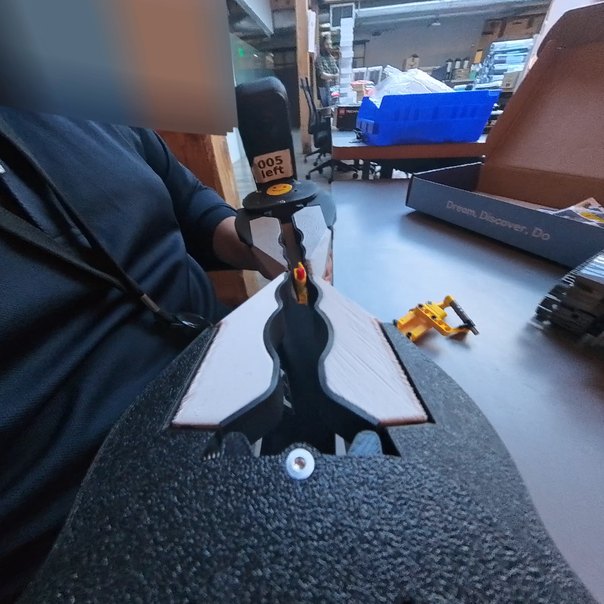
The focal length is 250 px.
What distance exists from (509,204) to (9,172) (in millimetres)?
514

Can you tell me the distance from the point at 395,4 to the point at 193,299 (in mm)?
7335

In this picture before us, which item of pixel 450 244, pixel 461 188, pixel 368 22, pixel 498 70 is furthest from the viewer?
pixel 368 22

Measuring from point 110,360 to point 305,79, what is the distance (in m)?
4.526

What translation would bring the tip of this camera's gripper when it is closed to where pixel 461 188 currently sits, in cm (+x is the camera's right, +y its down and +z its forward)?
(35.3, -23.7, 40.6)

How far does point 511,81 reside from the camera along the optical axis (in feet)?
9.351

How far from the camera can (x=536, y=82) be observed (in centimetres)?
49.7

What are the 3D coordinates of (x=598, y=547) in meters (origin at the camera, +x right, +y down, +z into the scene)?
(0.158, 0.131, 0.135)

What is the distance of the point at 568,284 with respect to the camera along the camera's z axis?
230 millimetres

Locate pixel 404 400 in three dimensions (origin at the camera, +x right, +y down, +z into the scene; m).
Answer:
(0.028, 0.027, 0.069)

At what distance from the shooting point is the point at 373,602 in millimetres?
36

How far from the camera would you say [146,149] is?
1.052ft

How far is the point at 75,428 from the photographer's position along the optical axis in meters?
0.148

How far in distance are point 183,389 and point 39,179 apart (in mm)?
203

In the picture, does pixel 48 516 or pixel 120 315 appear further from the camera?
pixel 120 315

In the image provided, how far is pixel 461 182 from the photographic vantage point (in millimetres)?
548

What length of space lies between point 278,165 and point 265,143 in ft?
0.079

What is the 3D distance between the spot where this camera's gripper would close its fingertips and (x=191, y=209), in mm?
320

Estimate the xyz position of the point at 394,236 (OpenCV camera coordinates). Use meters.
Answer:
(0.158, -0.112, 0.430)

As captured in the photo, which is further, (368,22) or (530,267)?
(368,22)

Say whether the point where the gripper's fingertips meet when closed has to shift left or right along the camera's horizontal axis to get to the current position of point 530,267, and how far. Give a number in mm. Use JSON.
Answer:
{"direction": "right", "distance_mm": 303}

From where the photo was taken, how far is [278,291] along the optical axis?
11.8 cm

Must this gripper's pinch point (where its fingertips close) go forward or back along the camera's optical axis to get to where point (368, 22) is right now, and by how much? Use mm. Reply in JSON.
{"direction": "forward", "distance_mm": 4734}

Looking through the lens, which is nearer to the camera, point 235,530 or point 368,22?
point 235,530

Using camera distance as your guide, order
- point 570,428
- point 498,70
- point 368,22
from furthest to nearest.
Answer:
point 368,22 → point 498,70 → point 570,428

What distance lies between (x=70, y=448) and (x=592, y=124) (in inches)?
31.59

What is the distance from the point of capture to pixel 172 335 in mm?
222
